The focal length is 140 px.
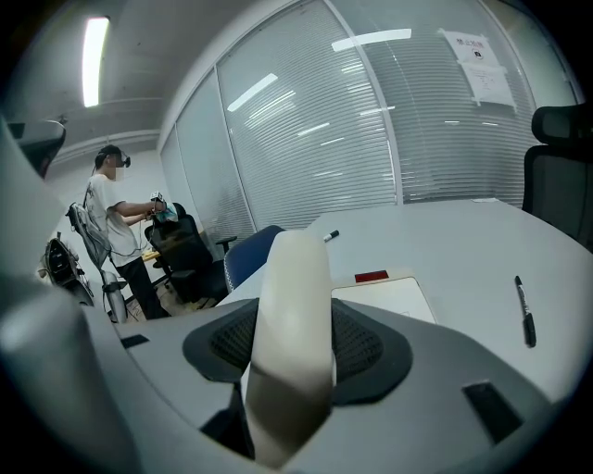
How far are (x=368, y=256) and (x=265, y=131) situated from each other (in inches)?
37.77

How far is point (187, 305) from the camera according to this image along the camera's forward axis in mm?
1247

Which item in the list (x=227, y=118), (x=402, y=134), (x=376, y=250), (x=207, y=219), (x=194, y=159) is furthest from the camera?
(x=207, y=219)

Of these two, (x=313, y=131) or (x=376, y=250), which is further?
(x=313, y=131)

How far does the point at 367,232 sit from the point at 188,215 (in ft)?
4.96

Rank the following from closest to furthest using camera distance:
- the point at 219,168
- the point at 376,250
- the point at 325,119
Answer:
the point at 376,250 → the point at 325,119 → the point at 219,168

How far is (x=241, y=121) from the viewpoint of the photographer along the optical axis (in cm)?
83.6

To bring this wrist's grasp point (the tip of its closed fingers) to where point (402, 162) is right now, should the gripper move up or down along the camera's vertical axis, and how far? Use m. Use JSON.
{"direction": "up", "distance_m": 0.397}

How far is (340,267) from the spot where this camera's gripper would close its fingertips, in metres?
0.22

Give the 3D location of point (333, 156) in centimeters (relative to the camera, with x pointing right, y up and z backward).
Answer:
(18.4, 41.6, -69.0)

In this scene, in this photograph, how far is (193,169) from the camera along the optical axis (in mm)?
1323

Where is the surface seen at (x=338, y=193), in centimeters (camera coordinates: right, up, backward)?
(22.5, 23.1, -75.9)

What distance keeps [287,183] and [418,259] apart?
81.8 centimetres

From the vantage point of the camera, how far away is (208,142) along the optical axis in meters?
1.06

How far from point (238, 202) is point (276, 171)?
1.623 feet

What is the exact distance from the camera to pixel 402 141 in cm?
50.0

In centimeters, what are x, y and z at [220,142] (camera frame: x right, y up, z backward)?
(-68.5, 80.0, -100.0)

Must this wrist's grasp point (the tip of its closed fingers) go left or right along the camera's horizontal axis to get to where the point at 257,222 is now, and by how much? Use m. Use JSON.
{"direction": "left", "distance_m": 0.350}

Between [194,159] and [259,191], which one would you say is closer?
[259,191]

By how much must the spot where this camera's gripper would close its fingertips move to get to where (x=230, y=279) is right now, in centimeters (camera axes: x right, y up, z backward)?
(-18.3, -7.2, -25.0)

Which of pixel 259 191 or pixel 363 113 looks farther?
pixel 259 191

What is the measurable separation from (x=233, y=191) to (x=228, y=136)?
46.4cm

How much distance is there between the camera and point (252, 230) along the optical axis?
4.017ft

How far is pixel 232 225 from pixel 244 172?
57.0cm

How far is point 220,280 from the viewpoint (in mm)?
956

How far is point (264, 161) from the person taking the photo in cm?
89.6

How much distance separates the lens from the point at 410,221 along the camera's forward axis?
0.41 m
